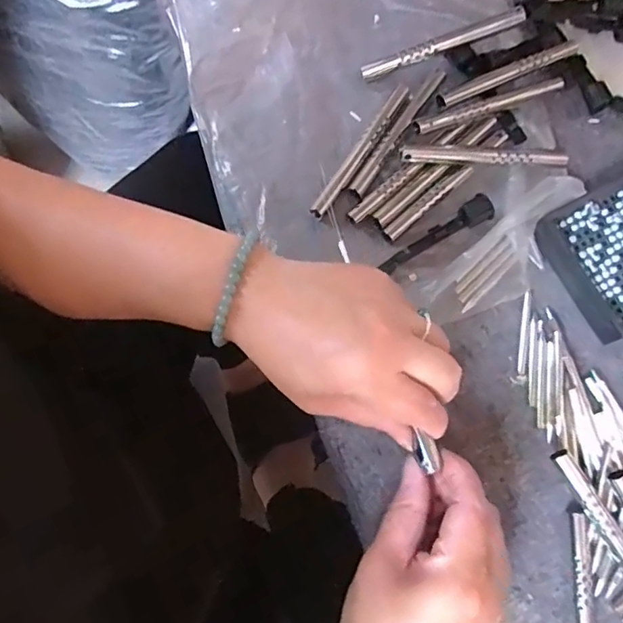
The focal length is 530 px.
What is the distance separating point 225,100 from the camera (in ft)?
1.196

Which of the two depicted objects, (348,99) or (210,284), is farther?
(348,99)

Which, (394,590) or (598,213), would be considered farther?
(598,213)

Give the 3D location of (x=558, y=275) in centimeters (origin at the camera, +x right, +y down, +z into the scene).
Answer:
(15.9, -2.3, 34.3)

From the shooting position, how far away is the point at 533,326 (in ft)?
1.110

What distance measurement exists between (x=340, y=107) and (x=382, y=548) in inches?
10.94

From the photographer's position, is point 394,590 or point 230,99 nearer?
point 394,590

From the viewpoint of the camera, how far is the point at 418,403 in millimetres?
250

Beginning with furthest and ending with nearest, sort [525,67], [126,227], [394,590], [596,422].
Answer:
1. [525,67]
2. [596,422]
3. [126,227]
4. [394,590]

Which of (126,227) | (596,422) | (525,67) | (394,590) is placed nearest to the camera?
(394,590)

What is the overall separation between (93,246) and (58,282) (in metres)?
0.030

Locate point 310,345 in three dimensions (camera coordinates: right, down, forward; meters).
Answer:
(0.000, 0.016, 0.248)

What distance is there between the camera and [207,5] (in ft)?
1.185

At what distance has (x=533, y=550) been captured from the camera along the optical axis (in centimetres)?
31.5

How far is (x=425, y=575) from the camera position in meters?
0.238

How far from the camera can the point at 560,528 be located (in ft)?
1.043

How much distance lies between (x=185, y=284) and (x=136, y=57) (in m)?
0.531

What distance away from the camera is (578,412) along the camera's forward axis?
325 millimetres

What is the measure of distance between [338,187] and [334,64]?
0.097m

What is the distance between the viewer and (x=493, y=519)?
10.21 inches

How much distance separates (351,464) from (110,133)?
0.694 metres

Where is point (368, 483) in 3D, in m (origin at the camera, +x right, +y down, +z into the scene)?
(0.034, 0.102, 0.315)

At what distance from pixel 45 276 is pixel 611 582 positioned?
367mm
